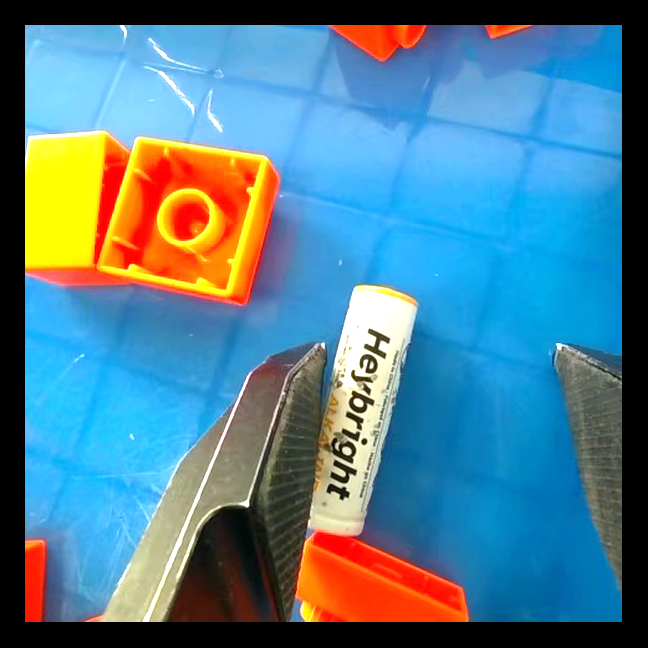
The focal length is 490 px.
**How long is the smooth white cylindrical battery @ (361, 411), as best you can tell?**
50 mm.

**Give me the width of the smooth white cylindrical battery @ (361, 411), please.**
13 mm.

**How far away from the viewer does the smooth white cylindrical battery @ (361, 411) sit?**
99 mm.

